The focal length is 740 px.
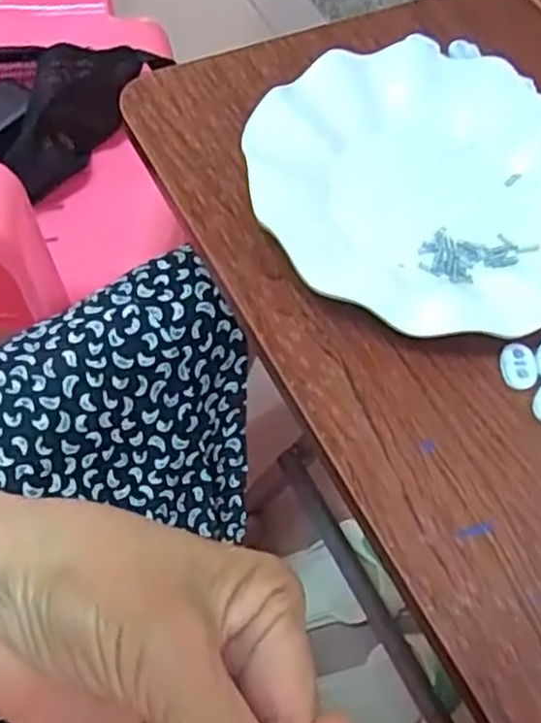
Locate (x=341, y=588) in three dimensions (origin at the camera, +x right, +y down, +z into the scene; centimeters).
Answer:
(7.4, 23.4, 77.5)

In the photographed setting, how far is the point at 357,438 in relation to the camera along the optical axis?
0.33 m

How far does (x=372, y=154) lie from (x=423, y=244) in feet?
0.23

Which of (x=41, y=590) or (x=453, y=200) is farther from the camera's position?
(x=453, y=200)

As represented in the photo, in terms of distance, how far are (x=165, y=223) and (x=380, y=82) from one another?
29.3 centimetres

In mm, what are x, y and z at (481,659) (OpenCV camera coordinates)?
(80, 113, 287)

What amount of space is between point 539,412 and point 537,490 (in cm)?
3.6

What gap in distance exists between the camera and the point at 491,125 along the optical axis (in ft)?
1.37

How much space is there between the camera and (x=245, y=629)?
0.663ft

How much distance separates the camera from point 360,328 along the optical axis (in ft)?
1.15

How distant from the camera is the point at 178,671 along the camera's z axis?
16.8 centimetres

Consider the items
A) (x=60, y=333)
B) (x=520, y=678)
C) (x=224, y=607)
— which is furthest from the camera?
(x=60, y=333)

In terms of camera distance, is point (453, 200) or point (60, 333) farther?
point (60, 333)

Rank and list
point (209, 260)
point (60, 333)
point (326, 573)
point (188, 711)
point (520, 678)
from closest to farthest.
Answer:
point (188, 711) → point (520, 678) → point (209, 260) → point (60, 333) → point (326, 573)

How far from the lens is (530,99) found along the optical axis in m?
0.42

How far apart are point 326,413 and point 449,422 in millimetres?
55

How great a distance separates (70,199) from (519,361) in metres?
0.47

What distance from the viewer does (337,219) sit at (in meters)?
0.38

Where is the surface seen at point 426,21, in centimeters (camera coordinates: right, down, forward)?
(10.4, -22.7, 48.9)

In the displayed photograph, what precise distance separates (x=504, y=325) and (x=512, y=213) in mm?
79

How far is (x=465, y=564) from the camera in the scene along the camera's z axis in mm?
302

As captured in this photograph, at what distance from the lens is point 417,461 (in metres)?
0.32

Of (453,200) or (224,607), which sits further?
(453,200)
